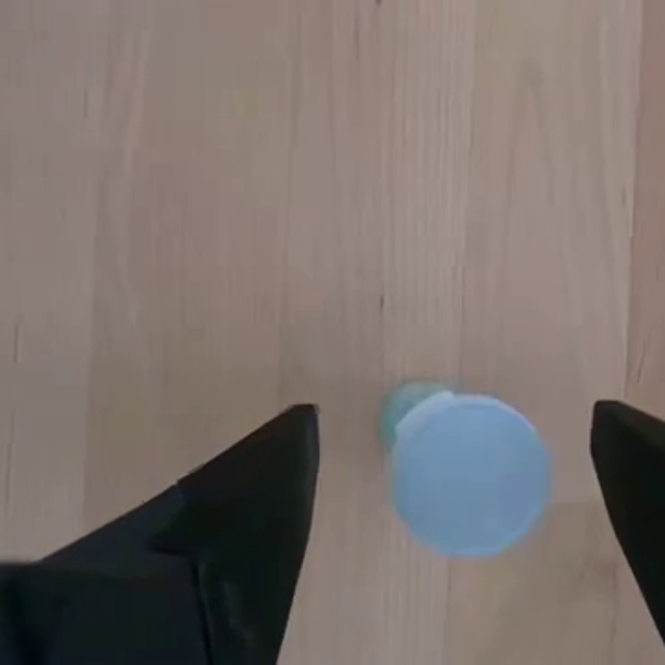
Q1. How much should the claw move across and up or down to aim at the small white-capped bottle (millimetres)?
A1. left by 2 mm; down by 0 mm

Q2. Estimate the distance between the camera and the small white-capped bottle. Use millimetres.
A2. 98 mm

